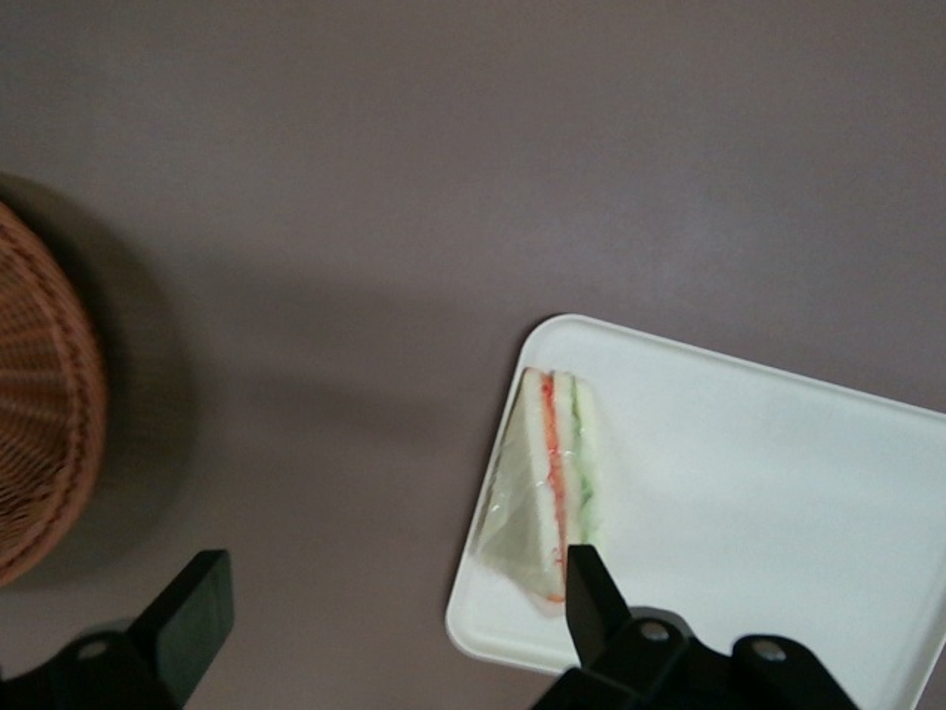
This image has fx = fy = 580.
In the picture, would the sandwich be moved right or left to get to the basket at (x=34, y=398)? Left.
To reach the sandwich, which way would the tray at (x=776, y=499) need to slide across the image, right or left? Left.
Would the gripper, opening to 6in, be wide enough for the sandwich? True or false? True.
